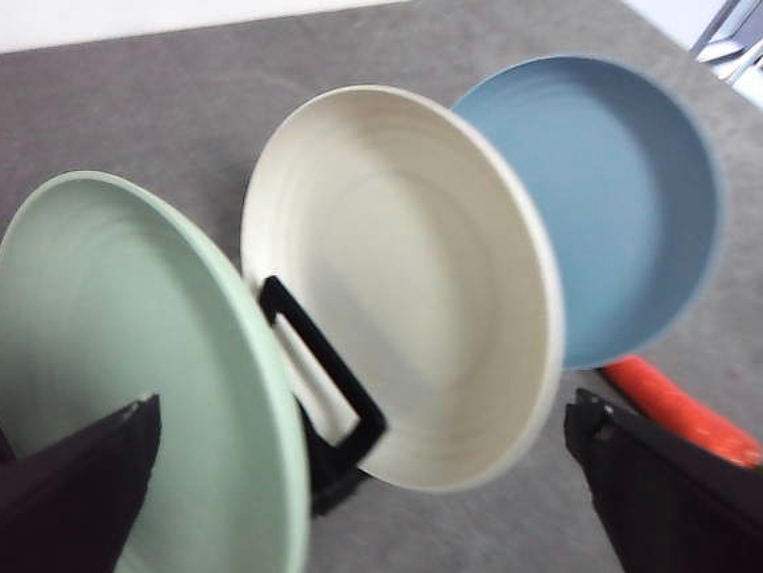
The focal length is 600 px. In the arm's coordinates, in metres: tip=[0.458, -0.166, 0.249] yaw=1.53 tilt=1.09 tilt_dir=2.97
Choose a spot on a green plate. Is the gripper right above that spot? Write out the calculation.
Green plate: pixel (119, 305)
Where the gripper would land: (310, 533)
Error right in the image ≈ -0.084 m
Error up in the image ≈ 0.102 m
Image right, in the arm's axes = (cos(yaw), sin(yaw)) = (cos(1.53), sin(1.53)) = (0.041, 0.999)
Image up, in the arm's axes = (-sin(yaw), cos(yaw)) = (-0.999, 0.041)
Move = error right × image right + error up × image up = -0.084 × (0.041, 0.999) + 0.102 × (-0.999, 0.041) = (-0.105, -0.080) m
Target = tip + move = (0.458, -0.166) + (-0.105, -0.080) = (0.353, -0.246) m
Distance to move = √((-0.105)² + (-0.080)²) = 0.132 m
Lined up (within 0.02 m)? 0.132 ≥ 0.02, so no
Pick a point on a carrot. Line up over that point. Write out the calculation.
Carrot: pixel (655, 394)
Where the gripper would land: (310, 533)
Error right in the image ≈ 0.266 m
Error up in the image ≈ 0.163 m
Image right, in the arm's axes = (cos(yaw), sin(yaw)) = (cos(1.53), sin(1.53)) = (0.041, 0.999)
Image up, in the arm's axes = (-sin(yaw), cos(yaw)) = (-0.999, 0.041)
Move = error right × image right + error up × image up = 0.266 × (0.041, 0.999) + 0.163 × (-0.999, 0.041) = (-0.152, 0.272) m
Target = tip + move = (0.458, -0.166) + (-0.152, 0.272) = (0.306, 0.106) m
Distance to move = √((-0.152)² + 0.272²) = 0.312 m
Lined up already (within 0.02 m)? 0.312 ≥ 0.02, so no
